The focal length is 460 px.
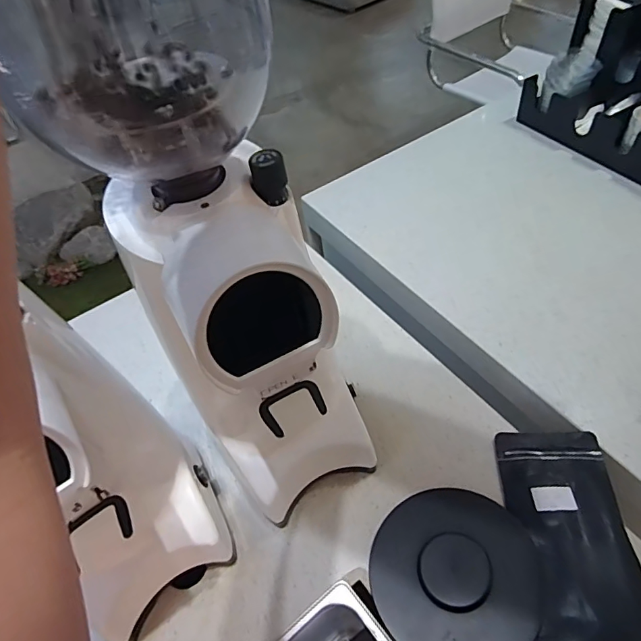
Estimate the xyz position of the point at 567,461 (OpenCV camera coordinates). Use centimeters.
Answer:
(32.2, 18.4, 58.5)

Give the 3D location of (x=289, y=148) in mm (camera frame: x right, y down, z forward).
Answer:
(-160, -912, 2507)

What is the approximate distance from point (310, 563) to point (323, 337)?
336 millimetres

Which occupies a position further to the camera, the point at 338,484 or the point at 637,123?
the point at 637,123

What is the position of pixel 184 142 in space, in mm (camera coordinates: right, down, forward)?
(-104, -136, 364)

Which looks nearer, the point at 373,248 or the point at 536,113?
the point at 373,248

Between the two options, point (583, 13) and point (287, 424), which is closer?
point (287, 424)

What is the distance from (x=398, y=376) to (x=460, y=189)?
1.572ft

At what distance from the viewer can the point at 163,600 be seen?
1.851 ft

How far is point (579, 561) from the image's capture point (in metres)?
0.51

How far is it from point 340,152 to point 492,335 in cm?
188.8

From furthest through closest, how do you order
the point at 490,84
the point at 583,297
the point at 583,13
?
the point at 490,84, the point at 583,13, the point at 583,297

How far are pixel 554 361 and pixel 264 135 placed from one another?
210.1 centimetres

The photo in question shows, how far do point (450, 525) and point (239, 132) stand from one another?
0.51 meters

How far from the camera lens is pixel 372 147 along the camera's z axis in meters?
2.33

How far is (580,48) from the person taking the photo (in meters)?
1.01

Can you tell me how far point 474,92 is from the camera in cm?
150.2

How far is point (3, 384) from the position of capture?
0.14 meters

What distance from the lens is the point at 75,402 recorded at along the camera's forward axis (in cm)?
41.9

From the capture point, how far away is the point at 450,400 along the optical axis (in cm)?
68.5

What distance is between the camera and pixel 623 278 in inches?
30.79

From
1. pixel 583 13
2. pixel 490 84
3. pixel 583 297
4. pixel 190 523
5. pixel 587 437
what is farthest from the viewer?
pixel 490 84

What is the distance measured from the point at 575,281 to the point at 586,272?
3.2 centimetres
